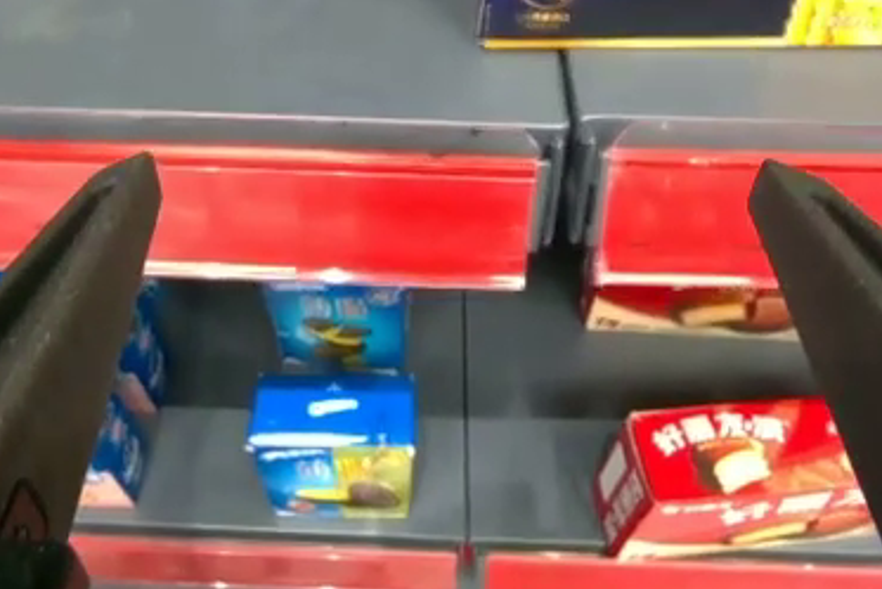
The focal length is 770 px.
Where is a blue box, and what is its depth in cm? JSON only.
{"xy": [339, 322], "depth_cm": 55.6}
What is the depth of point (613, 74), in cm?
22.3
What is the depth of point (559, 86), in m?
0.223
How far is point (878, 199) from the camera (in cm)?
20.8
